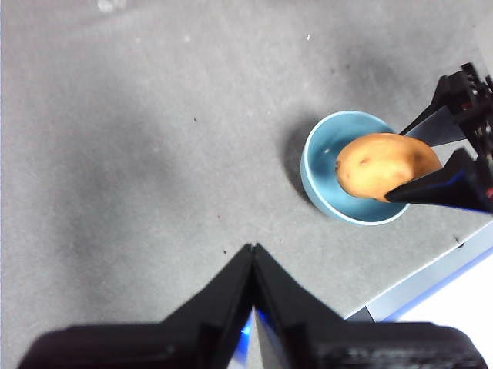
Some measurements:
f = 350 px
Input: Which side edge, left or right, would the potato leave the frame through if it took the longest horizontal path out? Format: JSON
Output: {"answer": "left"}
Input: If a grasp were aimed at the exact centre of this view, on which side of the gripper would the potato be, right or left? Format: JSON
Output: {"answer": "right"}
